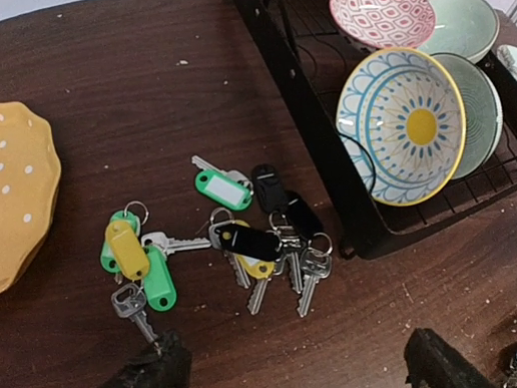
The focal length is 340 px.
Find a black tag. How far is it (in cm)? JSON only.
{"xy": [259, 245], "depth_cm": 24.3}
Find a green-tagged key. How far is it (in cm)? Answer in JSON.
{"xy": [160, 293], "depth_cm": 21.2}
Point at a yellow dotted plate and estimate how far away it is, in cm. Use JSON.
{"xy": [13, 169], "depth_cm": 21.9}
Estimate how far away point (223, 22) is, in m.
0.38
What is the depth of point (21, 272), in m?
0.18
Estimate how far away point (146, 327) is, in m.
0.20
